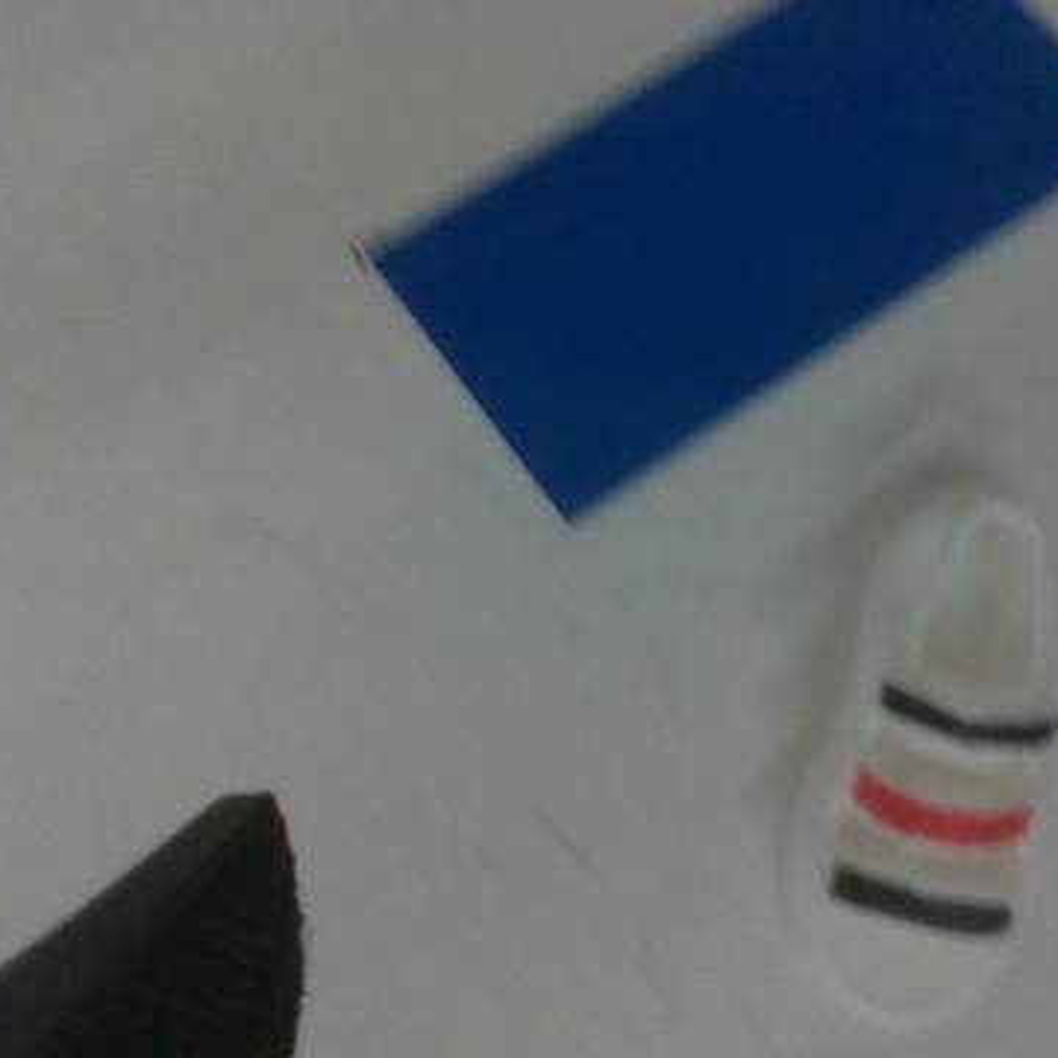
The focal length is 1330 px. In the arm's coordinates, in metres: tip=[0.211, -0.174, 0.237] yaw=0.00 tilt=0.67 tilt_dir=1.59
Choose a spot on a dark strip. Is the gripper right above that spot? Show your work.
Dark strip: pixel (953, 915)
Where the gripper would land: (726, 898)
Gap right in the picture ~ 0.049 m
Gap up in the picture ~ -0.007 m
Picture right, in the arm's axes = (cos(yaw), sin(yaw)) = (cos(0.00), sin(0.00)) = (1.000, 0.000)
Picture up, in the arm's axes = (-sin(yaw), cos(yaw)) = (0.000, 1.000)
Move = gap right * picture right + gap up * picture up = 0.049 * (1.000, 0.000) + (-0.007) * (0.000, 1.000) = (0.049, -0.007) m
Target = tip + move = (0.211, -0.174) + (0.049, -0.007) = (0.260, -0.181) m
Length of the move = sqrt(0.049**2 + (-0.007)**2) = 0.049 m
Lined up (within 0.02 m)? 0.049 >= 0.02, so no
